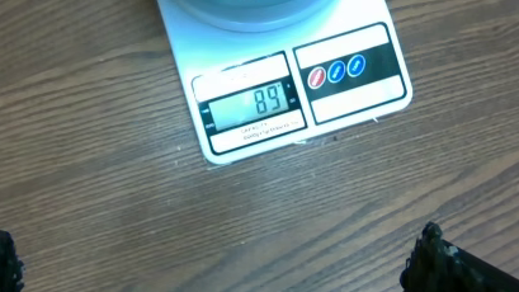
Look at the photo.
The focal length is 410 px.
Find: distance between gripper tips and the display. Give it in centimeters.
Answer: About 19.4 cm.
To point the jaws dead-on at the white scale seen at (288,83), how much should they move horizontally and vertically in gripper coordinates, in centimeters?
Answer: You'd move 4.7 cm right and 3.6 cm down.
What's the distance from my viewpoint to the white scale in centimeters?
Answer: I'd say 28.3 cm.
